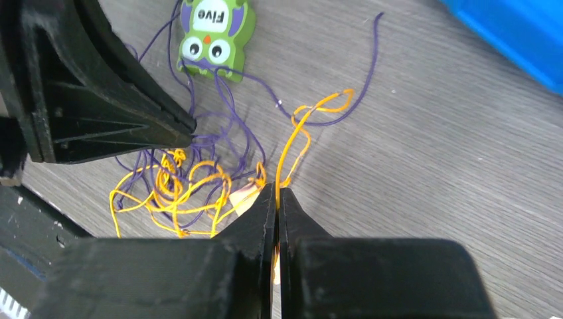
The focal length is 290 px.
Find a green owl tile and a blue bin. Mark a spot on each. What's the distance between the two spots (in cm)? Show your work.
Green owl tile: pixel (218, 20), depth ≈ 20.9 cm
Blue bin: pixel (518, 24), depth ≈ 13.6 cm
Gap in the image plane ≈ 16.4 cm
Depth gap = 20.9 − 13.6 = 7.3 cm
Distance = √(gap in the image plane² + depth gap²) = √(16.4² + 7.3²) = 18.0 cm
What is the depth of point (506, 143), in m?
0.179
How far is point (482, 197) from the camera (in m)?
0.184
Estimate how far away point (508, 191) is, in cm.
18.0
